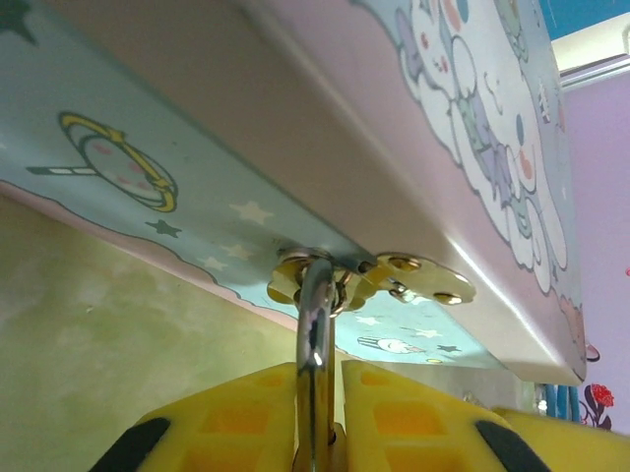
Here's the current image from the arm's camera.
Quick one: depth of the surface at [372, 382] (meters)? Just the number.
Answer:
0.077
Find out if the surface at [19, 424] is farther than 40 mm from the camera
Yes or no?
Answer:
yes
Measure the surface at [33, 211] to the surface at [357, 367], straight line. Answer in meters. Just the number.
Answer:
0.074
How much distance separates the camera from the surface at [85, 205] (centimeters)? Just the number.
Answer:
7.3
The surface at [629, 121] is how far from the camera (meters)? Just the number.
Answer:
0.624
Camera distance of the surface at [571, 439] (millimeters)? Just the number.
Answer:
112
